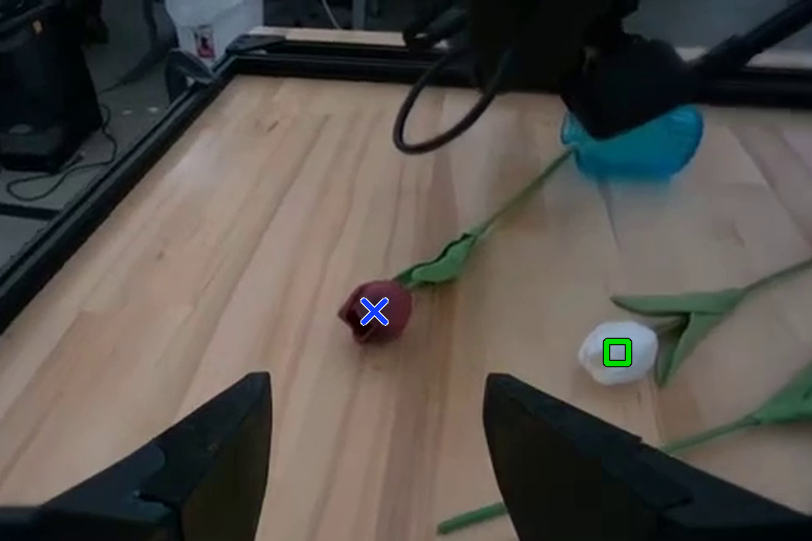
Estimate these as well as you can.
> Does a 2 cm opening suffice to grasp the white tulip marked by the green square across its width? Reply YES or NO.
NO.
